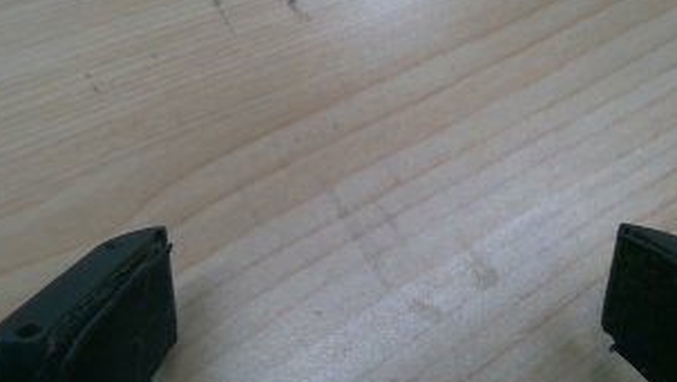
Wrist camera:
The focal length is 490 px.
1. how far is it the spot at (436, 347) to the spot at (521, 101)
Report lengths in cm. Reply in plain English.
7.5 cm
2. If I'm looking through this camera, how far away is the spot at (112, 213) (cm)? Reply in plain English.
Roughly 11.9 cm.
3. How far do you reckon the spot at (72, 52) is from the spot at (588, 376) (cm)? Reply in plain English.
It's about 16.1 cm.
4. how far between the spot at (112, 213) and the spot at (586, 289)
Report lengths in cm. Reply in plain English.
I'd say 11.4 cm.
5. Is the spot at (521, 101) more distant from the camera than 6 cm?
Yes
